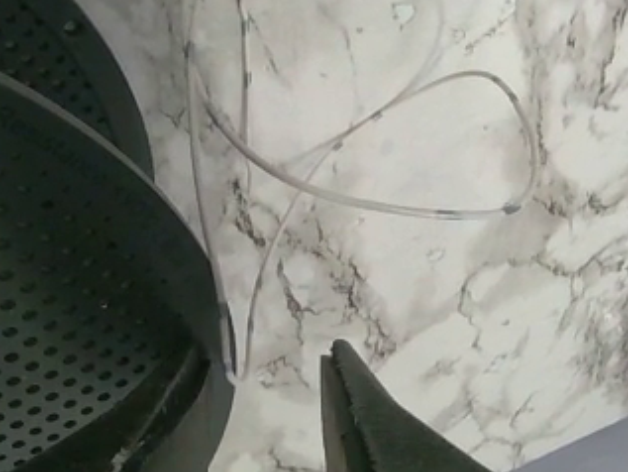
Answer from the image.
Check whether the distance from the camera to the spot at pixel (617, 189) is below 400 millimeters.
yes
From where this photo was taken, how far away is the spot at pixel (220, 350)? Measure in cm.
15.4 centimeters
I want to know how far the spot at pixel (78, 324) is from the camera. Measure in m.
0.132 meters
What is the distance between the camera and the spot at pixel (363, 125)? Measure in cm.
22.3 centimeters
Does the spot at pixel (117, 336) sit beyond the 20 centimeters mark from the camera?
no
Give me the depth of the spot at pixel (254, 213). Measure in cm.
22.9 centimeters
